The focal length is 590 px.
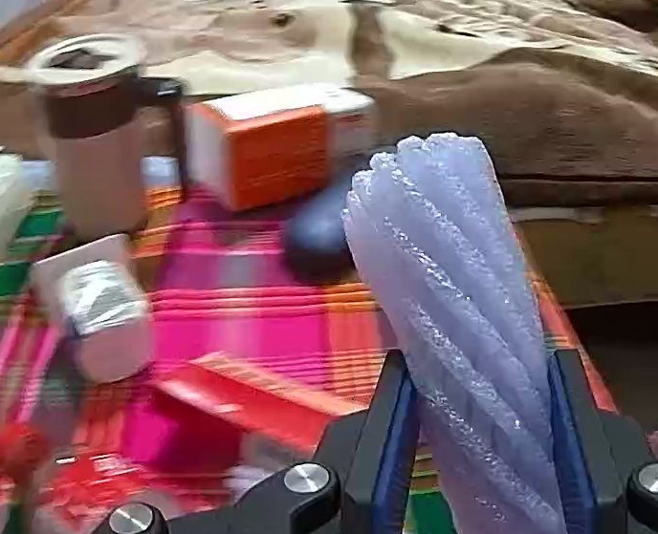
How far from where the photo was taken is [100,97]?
360 mm

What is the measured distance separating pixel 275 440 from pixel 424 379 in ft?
0.475

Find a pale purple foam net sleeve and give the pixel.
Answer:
(456, 309)

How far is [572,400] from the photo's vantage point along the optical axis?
0.095m

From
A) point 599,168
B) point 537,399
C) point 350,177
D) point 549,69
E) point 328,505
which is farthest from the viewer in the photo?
point 549,69

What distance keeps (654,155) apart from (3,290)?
71.7 centimetres

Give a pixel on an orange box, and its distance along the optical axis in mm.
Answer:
(270, 146), 429 mm

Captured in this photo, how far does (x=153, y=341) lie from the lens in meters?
0.351

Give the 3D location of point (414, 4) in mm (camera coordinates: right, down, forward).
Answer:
(177, -608, 1261)

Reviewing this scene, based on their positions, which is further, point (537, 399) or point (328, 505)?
point (537, 399)

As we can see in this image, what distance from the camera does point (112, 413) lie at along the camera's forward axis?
0.308 metres

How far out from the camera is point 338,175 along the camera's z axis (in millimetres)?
470

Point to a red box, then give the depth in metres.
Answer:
(246, 395), 0.279 metres

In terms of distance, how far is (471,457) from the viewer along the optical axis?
0.360ft

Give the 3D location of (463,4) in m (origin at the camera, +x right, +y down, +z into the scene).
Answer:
(0.300, -0.629, 1.282)

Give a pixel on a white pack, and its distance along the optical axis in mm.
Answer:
(98, 309), 307 mm

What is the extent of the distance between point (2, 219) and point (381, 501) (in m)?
0.434

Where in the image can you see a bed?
[494,60]

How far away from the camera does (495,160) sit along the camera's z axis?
66.5cm

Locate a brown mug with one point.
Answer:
(88, 146)

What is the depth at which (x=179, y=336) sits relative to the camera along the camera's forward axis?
0.355m

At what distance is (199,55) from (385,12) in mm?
345

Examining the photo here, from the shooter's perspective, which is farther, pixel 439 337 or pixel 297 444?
pixel 297 444
